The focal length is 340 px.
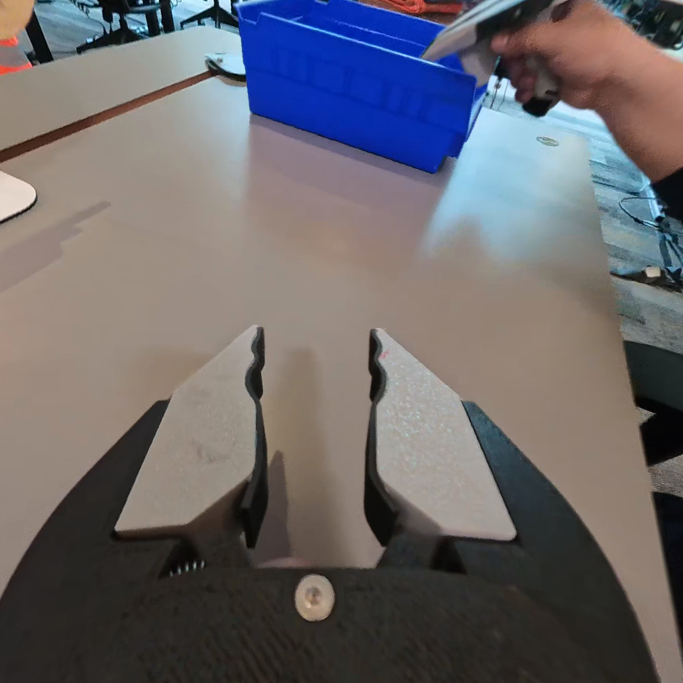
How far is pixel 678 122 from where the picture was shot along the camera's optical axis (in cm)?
35.5

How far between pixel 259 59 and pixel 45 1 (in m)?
4.650

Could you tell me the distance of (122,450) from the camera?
73mm

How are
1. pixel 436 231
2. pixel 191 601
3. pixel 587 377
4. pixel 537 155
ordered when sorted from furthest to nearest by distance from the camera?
1. pixel 537 155
2. pixel 436 231
3. pixel 587 377
4. pixel 191 601

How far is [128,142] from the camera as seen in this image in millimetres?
372

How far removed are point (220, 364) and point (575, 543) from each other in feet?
0.312

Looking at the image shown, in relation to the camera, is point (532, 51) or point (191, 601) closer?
point (191, 601)

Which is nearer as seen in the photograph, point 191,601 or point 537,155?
point 191,601

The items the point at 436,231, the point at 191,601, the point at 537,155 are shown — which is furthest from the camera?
the point at 537,155

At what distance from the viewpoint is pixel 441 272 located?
1.065 ft

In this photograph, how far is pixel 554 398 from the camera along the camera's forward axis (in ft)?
0.834

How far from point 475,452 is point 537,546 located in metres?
0.022

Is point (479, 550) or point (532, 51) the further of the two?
point (532, 51)

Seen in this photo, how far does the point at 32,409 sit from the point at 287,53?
0.445m

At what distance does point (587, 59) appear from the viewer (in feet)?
1.197

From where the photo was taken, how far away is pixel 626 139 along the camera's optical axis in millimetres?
387

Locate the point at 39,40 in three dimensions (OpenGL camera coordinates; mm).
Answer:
(-1844, 1809, -2046)

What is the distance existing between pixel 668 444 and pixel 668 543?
21.2 cm

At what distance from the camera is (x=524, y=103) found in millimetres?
429

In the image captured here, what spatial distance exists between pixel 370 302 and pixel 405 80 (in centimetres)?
27.1

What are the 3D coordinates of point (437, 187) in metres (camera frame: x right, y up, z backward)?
(0.112, 0.182, -0.431)

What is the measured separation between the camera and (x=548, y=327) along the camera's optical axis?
303mm

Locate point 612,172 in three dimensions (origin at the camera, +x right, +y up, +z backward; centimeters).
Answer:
(202.7, 125.0, -281.8)
